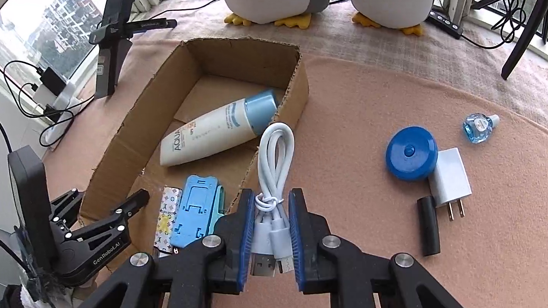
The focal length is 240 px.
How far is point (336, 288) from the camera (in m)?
0.065
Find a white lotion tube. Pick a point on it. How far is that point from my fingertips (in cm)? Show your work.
Where the fingertips would meet: at (273, 199), depth ≈ 12.9 cm
White lotion tube: at (236, 123), depth ≈ 22.1 cm
Forward = object depth − fingertip depth = 22.1 − 12.9 = 9.2 cm
Right of the fingertips ≈ -3.3 cm
Down from the fingertips ≈ -4.7 cm
Straight-line distance = √(forward² + right² + down²) = √(9.2² + (-3.3)² + (-4.7)²) = 10.8 cm
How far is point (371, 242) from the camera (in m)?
0.174
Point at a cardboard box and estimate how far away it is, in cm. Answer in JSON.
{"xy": [206, 74], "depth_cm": 31.3}
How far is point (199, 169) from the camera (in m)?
0.246
